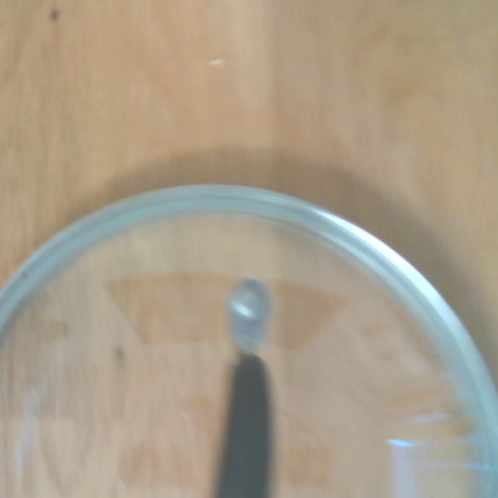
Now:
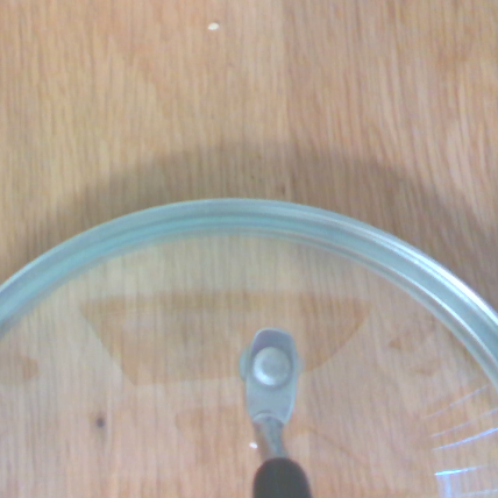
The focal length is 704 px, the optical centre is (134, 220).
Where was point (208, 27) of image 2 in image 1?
[213, 62]
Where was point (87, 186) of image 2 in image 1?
[118, 175]
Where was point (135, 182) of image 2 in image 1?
[154, 173]
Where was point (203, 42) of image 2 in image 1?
[208, 73]
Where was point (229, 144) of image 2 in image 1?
[226, 149]
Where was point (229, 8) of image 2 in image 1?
[230, 50]
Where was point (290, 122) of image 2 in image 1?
[272, 135]
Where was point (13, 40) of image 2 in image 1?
[68, 65]
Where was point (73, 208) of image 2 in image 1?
[106, 191]
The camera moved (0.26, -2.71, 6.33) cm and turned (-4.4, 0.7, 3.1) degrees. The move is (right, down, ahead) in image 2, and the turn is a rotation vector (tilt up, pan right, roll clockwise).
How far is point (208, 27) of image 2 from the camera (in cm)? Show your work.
Same point in image 1: (213, 62)
Lens distortion: small
Without the rotation = (213, 62) rotated by (4.4, -0.7, -3.1) degrees = (196, 0)
Parallax in y = 0 - 27 = -27 px
Pixels from centre = 0 - 220 = -220 px
Depth = (focal length * move down - pixels from centre * move ahead) / parallax = (704 * (-2.71) - (-220) * 6.33) / (-27) = (-1907.84 - (-1392.6)) / (-27) = -515.24 / (-27) = 19.1 cm
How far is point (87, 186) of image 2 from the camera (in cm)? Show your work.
Same point in image 1: (118, 175)
Lens distortion: small
Without the rotation = (118, 175) rotated by (4.4, -0.7, -3.1) degrees = (105, 122)
Parallax in y = 122 - 186 = -64 px
Pixels from centre = 122 - 220 = -98 px
Depth = (focal length * move down - pixels from centre * move ahead) / parallax = (704 * (-2.71) - (-98) * 6.33) / (-64) = (-1907.84 - (-620.34)) / (-64) = -1287.5 / (-64) = 20.1 cm
